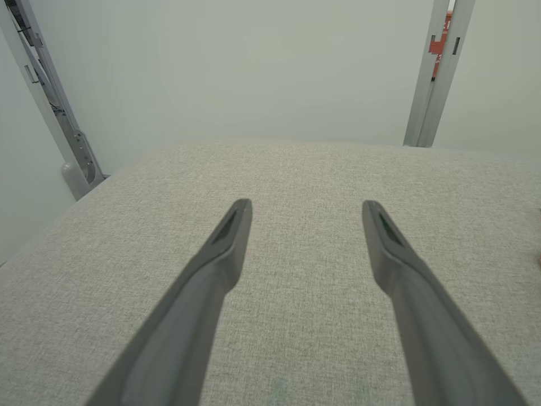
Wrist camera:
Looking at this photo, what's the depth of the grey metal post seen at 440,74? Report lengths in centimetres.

58.7

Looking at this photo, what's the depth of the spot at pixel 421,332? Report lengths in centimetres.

6.3

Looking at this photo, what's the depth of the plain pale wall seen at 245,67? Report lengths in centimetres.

67.5

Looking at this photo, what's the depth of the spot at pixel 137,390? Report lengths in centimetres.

5.2

